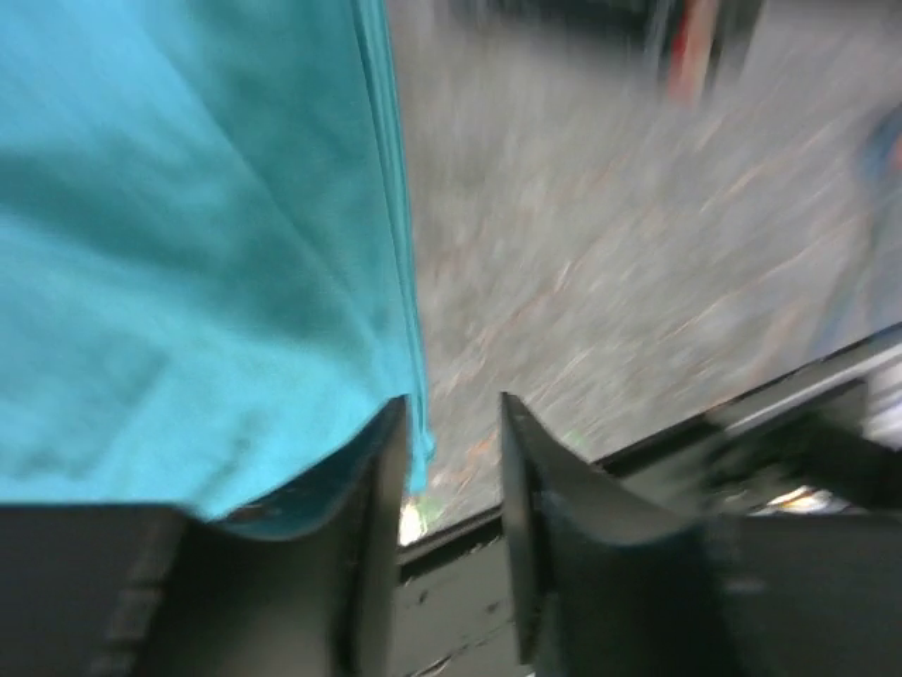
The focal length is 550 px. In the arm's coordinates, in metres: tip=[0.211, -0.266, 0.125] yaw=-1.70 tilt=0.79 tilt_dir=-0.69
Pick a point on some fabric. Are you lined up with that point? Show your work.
Fabric: at (207, 295)
Going straight down, the gripper lands at: (332, 329)
Error right in the picture ≈ -0.050 m
Error up in the picture ≈ 0.020 m
Picture right, in the arm's axes = (cos(yaw), sin(yaw)) = (cos(-1.70), sin(-1.70)) = (-0.129, -0.992)
Picture up, in the arm's axes = (-sin(yaw), cos(yaw)) = (0.992, -0.129)
Move = error right × picture right + error up × picture up = -0.050 × (-0.129, -0.992) + 0.020 × (0.992, -0.129) = (0.026, 0.047) m
Target = tip + move = (0.211, -0.266) + (0.026, 0.047) = (0.237, -0.219) m
Length of the move = √(0.026² + 0.047²) = 0.054 m
Lined up (within 0.02 m)? 0.054 ≥ 0.02, so no
